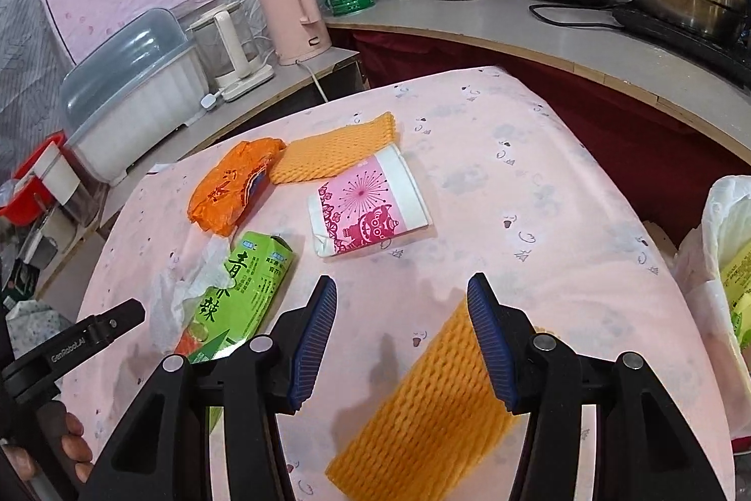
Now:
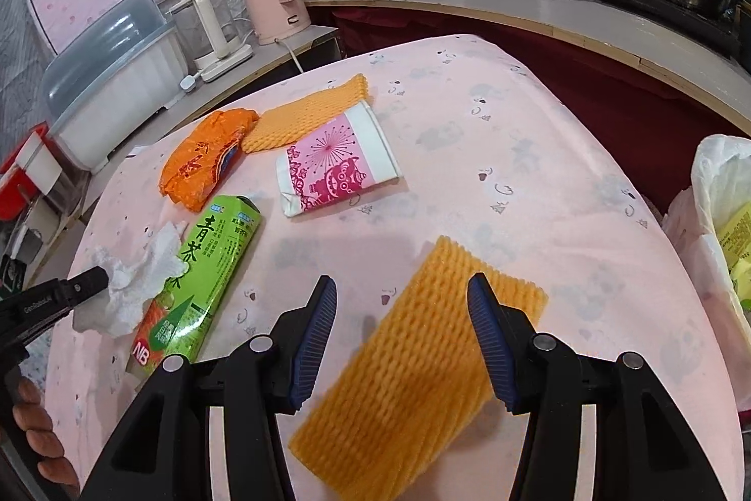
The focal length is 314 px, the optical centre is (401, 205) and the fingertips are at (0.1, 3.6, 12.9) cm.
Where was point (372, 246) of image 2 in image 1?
[403, 289]
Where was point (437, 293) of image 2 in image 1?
[466, 339]
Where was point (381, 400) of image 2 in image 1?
[413, 433]
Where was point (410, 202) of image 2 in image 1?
[439, 247]
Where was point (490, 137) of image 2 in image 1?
[514, 183]
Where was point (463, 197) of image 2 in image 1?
[489, 243]
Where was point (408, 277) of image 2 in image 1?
[439, 322]
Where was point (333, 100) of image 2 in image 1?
[361, 137]
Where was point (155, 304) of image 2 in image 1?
[187, 335]
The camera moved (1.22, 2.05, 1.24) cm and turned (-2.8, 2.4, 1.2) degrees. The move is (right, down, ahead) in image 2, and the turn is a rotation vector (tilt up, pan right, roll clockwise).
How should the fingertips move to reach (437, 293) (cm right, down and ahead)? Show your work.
In image 1: (466, 339)
Lens distortion: too large to triangulate
Estimated depth ≈ 14.4 cm
Right of the camera = (x - centre x) · depth / focal length = (437 - 401) · 14.4 / 314 = 1.7 cm
Down from the camera = (y - centre y) · depth / focal length = (293 - 205) · 14.4 / 314 = 4.0 cm
From the fingertips = (right, down, depth) - fingertips = (1.7, 4.0, 14.4) - (0.1, 3.6, 12.9) = (1.6, 0.4, 1.5) cm
Between the fingers? maybe
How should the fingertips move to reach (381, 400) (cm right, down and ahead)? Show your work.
In image 1: (413, 433)
Lens distortion: too large to triangulate
Estimated depth ≈ 12.0 cm
Right of the camera ≈ -0.9 cm
Down from the camera ≈ 8.7 cm
From the fingertips = (right, down, depth) - fingertips = (-0.9, 8.7, 12.0) - (0.1, 3.6, 12.9) = (-1.0, 5.1, -0.9) cm
Between the fingers? no
